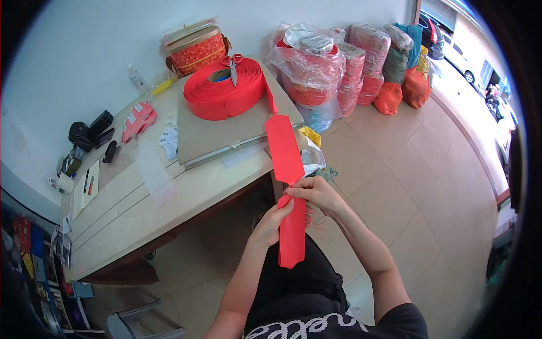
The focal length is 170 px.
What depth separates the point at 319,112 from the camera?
1004 millimetres

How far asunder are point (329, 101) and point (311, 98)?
0.11 metres

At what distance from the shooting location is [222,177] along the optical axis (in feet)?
1.40

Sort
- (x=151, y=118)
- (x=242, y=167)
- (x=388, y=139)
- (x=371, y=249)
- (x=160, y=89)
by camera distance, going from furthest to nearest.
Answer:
(x=388, y=139)
(x=160, y=89)
(x=151, y=118)
(x=242, y=167)
(x=371, y=249)

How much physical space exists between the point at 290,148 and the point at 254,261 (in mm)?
259

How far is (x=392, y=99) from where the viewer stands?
1288 mm

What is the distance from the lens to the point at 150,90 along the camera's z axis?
69.6 cm

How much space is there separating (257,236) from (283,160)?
168mm

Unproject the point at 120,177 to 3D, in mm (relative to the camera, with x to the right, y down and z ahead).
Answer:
(-494, 31, 485)

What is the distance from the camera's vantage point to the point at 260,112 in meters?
0.46

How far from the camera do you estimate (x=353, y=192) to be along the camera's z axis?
3.703 feet

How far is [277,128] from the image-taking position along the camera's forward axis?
39.2 centimetres

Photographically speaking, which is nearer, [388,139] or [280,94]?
[280,94]

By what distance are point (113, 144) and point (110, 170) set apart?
5.29 inches

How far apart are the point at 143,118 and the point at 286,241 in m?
0.71

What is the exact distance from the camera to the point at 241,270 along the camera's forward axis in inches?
12.87

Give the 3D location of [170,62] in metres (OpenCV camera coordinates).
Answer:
(-0.396, -0.487, 0.611)

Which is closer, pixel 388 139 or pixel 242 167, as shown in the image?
pixel 242 167

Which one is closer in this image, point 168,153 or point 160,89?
point 168,153

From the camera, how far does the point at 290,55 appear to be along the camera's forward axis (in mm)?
727

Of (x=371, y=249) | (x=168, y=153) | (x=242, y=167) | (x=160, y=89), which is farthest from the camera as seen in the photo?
(x=160, y=89)

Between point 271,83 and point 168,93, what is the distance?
1.597 feet

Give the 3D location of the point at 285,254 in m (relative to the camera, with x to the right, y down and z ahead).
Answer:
(0.062, 0.186, 0.343)
